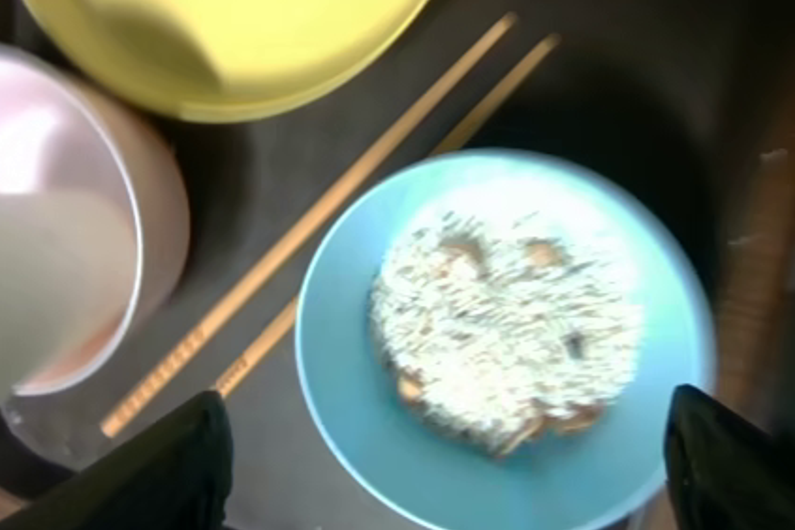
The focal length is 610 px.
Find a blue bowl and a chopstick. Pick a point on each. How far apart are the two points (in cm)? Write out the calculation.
Blue bowl: pixel (536, 497), depth ≈ 19.8 cm
Chopstick: pixel (130, 406), depth ≈ 26.6 cm
Difference across the image ≈ 16.7 cm
Depth difference = 26.6 - 19.8 = 6.8 cm
Distance = √(difference across the image² + depth difference²) = √(16.7² + 6.8²) = 18.0 cm
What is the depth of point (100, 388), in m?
0.269
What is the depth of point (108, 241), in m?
0.226
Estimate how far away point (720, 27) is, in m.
0.194
